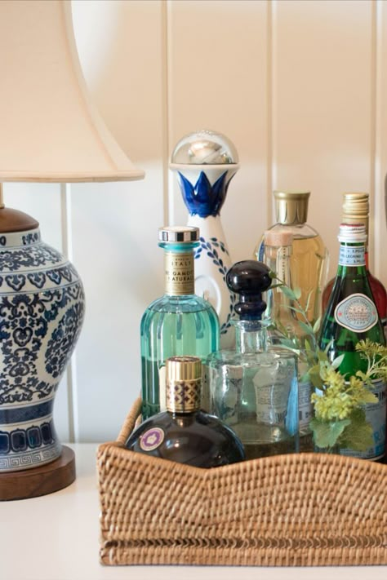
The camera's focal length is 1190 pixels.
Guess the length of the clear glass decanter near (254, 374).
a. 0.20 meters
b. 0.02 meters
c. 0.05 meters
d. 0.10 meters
a
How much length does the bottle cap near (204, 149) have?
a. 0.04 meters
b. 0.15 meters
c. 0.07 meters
c
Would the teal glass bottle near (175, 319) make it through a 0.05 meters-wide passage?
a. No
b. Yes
a
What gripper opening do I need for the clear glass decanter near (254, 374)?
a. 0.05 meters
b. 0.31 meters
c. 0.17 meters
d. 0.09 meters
d
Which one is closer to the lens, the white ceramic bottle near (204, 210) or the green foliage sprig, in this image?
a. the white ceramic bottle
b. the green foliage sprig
b
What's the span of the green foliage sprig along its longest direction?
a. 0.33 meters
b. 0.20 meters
b
